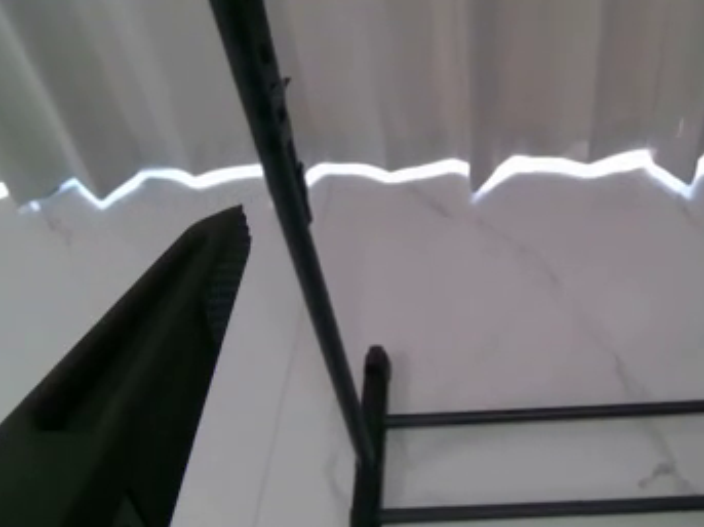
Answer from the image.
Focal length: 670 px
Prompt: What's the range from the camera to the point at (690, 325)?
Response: In this image, the depth of the point at (690, 325) is roughly 1.03 metres.

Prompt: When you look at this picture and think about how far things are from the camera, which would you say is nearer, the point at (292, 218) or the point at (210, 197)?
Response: Between the point at (210, 197) and the point at (292, 218), the nearer to the camera turns out to be the point at (292, 218).

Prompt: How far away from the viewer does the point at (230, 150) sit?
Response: Seen from the camera, the point at (230, 150) lies at a depth of 1.45 metres.

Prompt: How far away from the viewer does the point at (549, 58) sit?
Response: The range from the camera to the point at (549, 58) is 1.20 metres.

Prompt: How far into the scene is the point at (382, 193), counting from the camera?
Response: In this image, the depth of the point at (382, 193) is roughly 1.40 metres.

